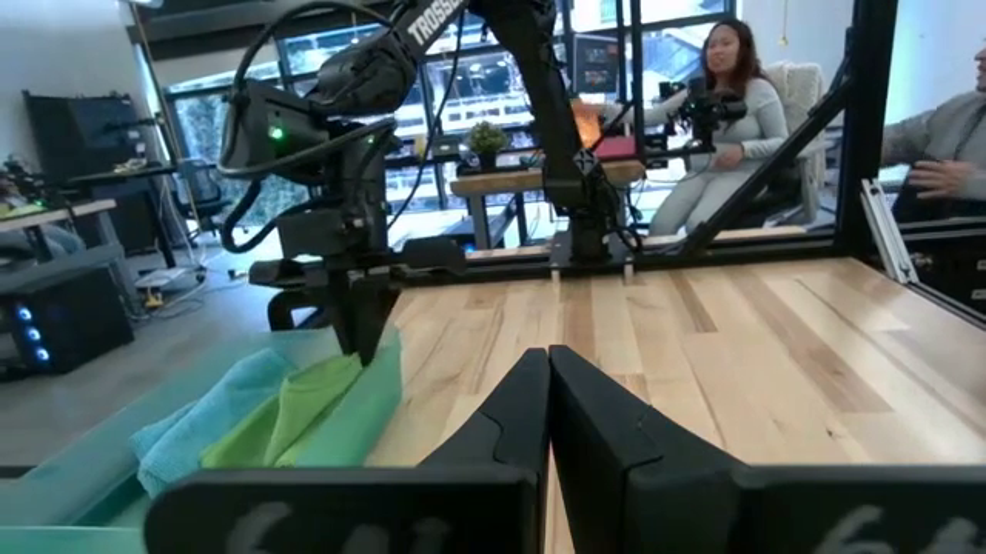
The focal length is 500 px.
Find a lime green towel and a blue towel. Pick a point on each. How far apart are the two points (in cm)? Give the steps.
Lime green towel: at (268, 437), depth ≈ 39.6 cm
Blue towel: at (170, 443), depth ≈ 36.5 cm
Gap across the image ≈ 6.0 cm
Depth gap = 39.6 − 36.5 = 3.1 cm
Straight-line distance = √(gap across the image² + depth gap²) = √(6.0² + 3.1²) = 6.8 cm
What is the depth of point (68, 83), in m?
3.80
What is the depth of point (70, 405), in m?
2.47
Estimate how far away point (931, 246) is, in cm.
65.8
